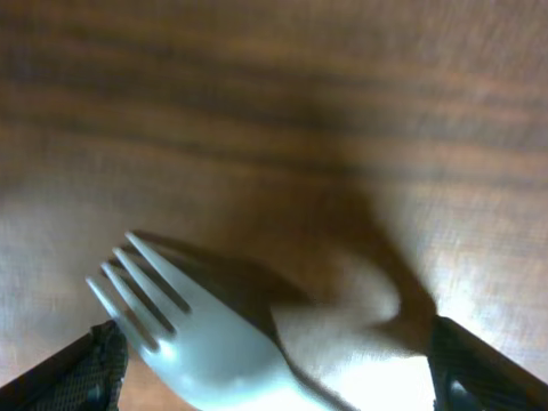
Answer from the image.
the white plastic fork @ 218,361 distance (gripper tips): 0.015 m.
